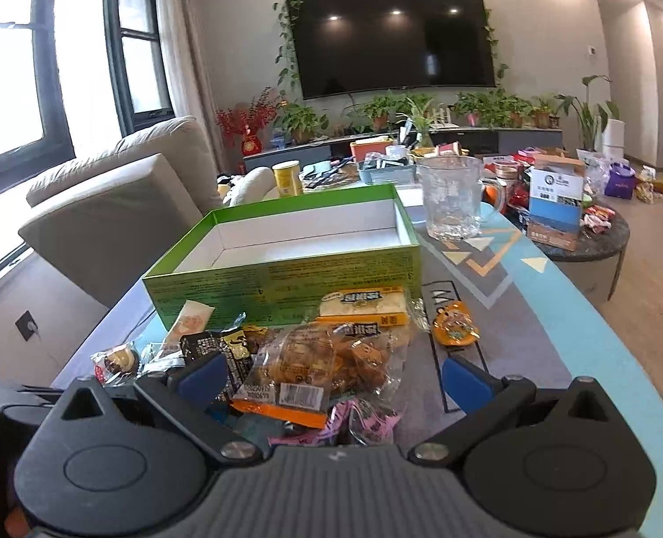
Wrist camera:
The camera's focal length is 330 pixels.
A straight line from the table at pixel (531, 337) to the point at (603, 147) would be 10.3 feet long.
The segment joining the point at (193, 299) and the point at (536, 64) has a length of 10.2 feet.
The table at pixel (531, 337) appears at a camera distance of 0.8 feet.
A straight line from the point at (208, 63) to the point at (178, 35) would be 1.4 feet long.
